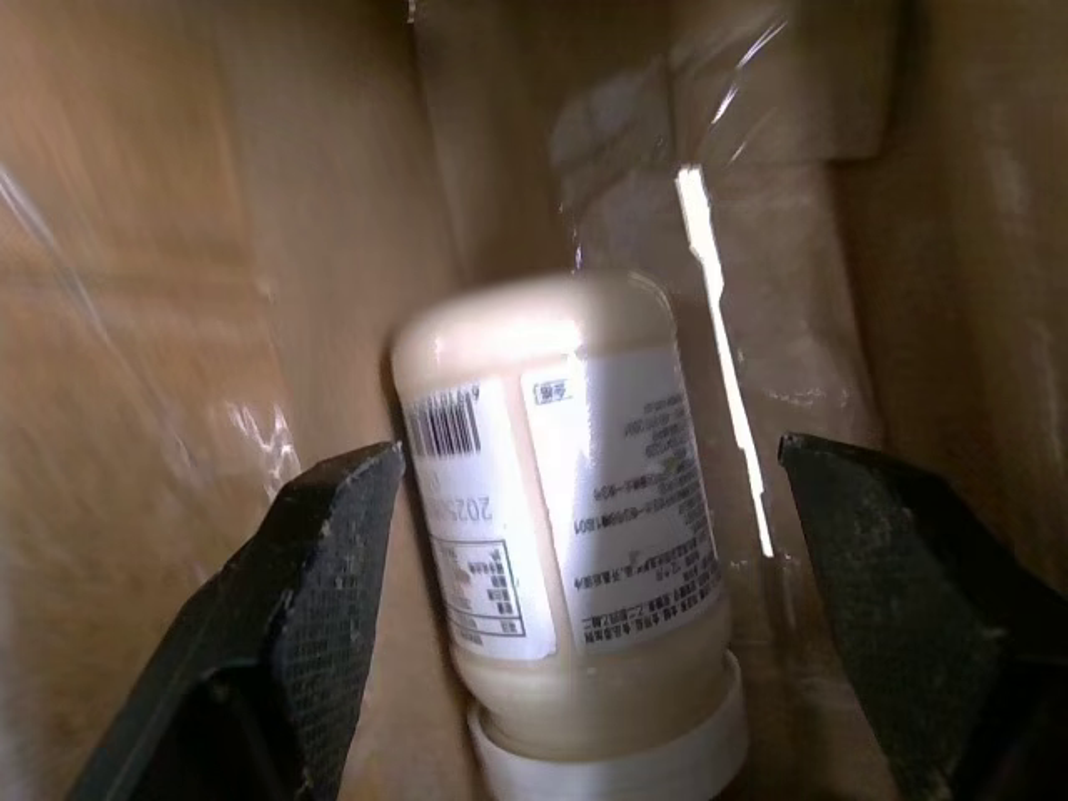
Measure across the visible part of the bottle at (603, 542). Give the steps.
Real size ≈ 5.2 cm
Edge pixels: (438, 574), (710, 522)
Size in pixels = √((710 − 438)² + (574 − 522)²) = 277 px
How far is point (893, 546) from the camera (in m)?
0.072
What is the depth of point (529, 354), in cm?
10.9
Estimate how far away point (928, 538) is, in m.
0.069
